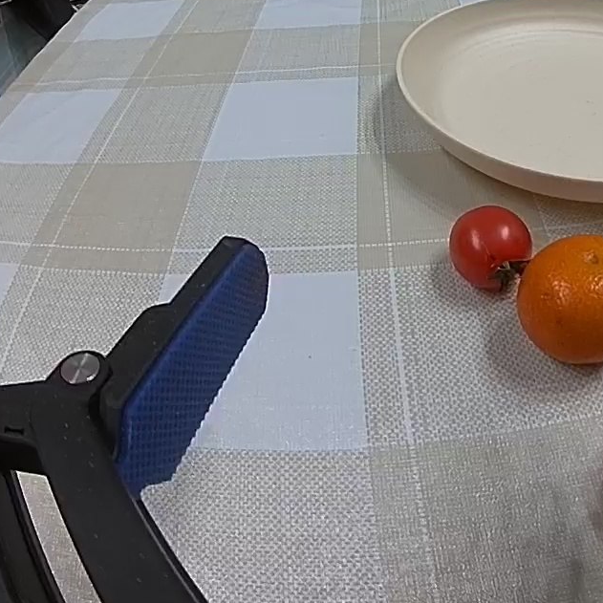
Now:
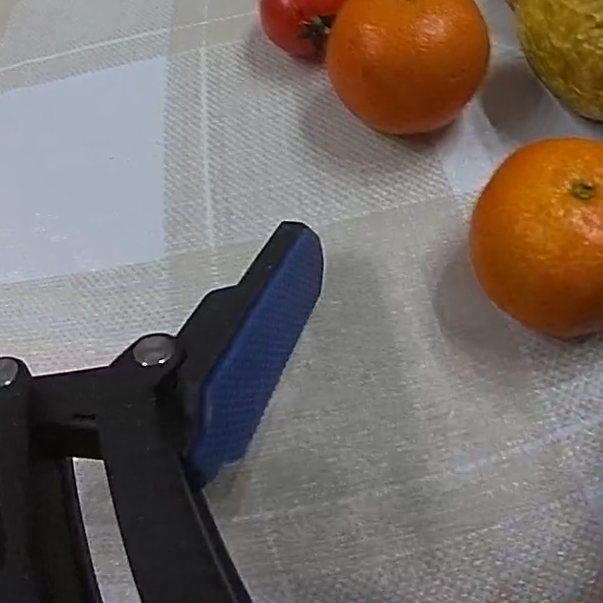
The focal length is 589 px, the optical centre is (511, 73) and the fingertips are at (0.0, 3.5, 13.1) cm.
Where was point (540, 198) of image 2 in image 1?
out of view
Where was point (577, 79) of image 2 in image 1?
out of view
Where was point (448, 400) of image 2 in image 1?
out of view
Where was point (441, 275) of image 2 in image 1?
out of view
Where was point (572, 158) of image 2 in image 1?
out of view
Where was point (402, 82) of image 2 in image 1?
[588, 330]
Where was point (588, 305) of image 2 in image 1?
out of view
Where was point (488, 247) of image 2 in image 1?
out of view
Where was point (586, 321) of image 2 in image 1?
out of view
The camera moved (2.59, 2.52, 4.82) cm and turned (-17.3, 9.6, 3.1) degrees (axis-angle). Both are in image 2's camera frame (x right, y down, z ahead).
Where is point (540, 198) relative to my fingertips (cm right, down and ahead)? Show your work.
Same point in image 1: out of view, so can't triangulate
Depth ≈ 13.1 cm
Right of the camera = (x − centre x) × depth ÷ focal length = (540 − 511) × 13.1 ÷ 589 = 0.6 cm
Down from the camera = (y − centre y) × depth ÷ focal length = (198 − 73) × 13.1 ÷ 589 = 2.8 cm
Offset = (right, down, depth) − fingertips = (0.6, 2.8, 13.1) − (0.0, 3.5, 13.1) = (0.6, -0.7, 0.0) cm
If I closed now, would that point be between the fingertips? yes
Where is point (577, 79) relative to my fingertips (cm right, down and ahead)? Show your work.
Same point in image 1: out of view, so can't triangulate
Depth ≈ 17.4 cm
Right of the camera = (x − centre x) × depth ÷ focal length = (577 − 511) × 17.4 ÷ 589 = 1.9 cm
Down from the camera = (y − centre y) × depth ÷ focal length = (79 − 73) × 17.4 ÷ 589 = 0.2 cm
Offset = (right, down, depth) − fingertips = (1.9, 0.2, 17.4) − (0.0, 3.5, 13.1) = (1.9, -3.3, 4.3) cm
If I closed now, would that point be between the fingertips? no
